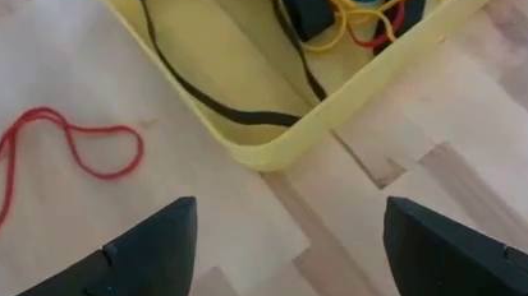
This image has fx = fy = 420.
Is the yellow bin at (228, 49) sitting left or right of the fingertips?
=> Left
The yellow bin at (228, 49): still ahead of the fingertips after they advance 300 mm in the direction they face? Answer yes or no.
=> No
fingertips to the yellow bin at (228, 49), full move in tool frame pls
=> Left by 29 mm, up by 25 mm, forward by 154 mm
